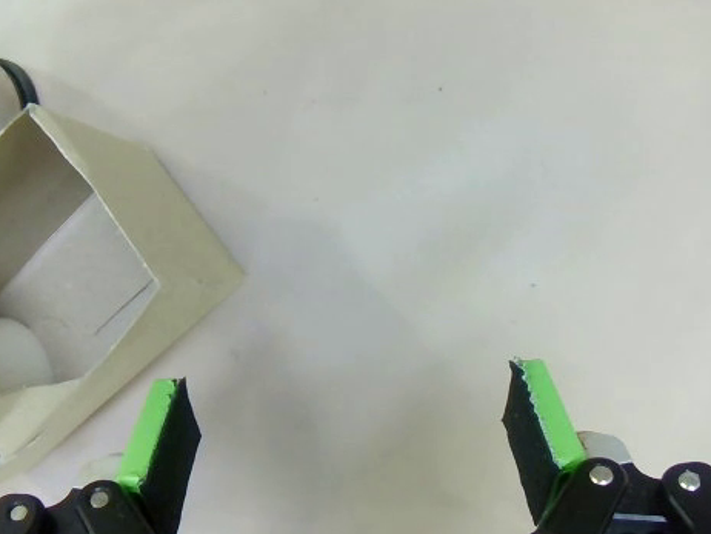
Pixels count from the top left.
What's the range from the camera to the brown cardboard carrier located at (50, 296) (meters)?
0.260m
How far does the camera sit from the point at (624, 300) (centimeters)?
22.9cm
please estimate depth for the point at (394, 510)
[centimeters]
23.9cm
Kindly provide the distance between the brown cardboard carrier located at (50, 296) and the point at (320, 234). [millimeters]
147mm
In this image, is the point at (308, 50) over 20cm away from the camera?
yep
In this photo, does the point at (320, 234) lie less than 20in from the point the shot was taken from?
yep
